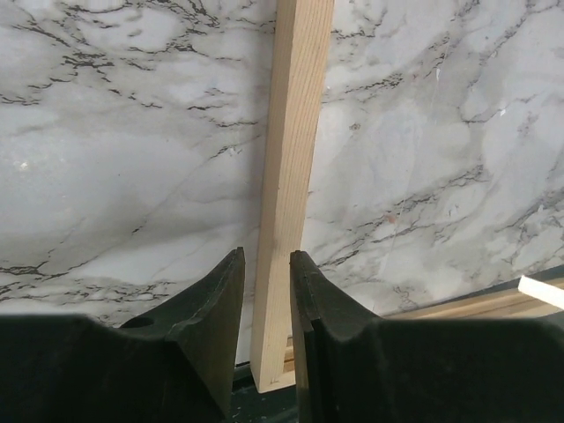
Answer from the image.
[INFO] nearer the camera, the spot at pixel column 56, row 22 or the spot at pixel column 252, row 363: the spot at pixel column 56, row 22
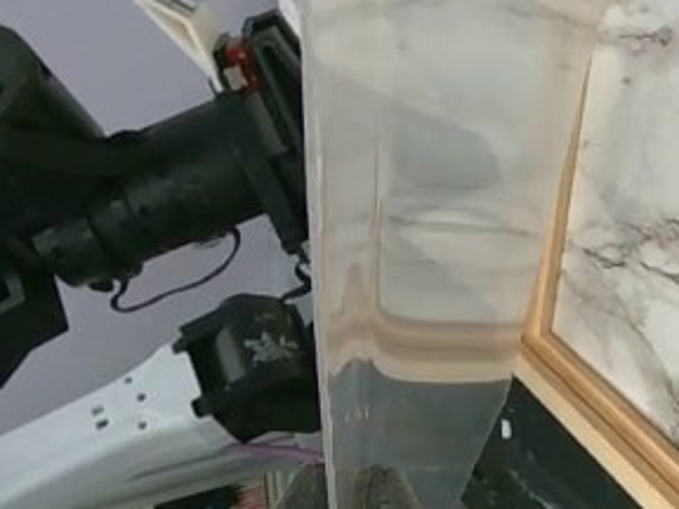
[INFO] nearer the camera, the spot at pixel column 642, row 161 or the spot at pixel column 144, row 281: the spot at pixel column 642, row 161
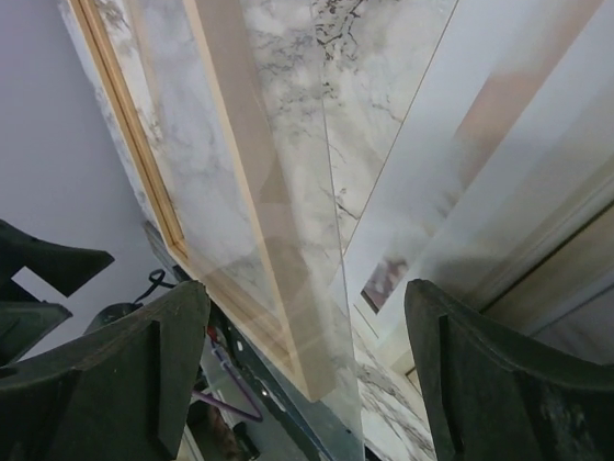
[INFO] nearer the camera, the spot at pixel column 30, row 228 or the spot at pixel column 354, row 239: the spot at pixel column 354, row 239
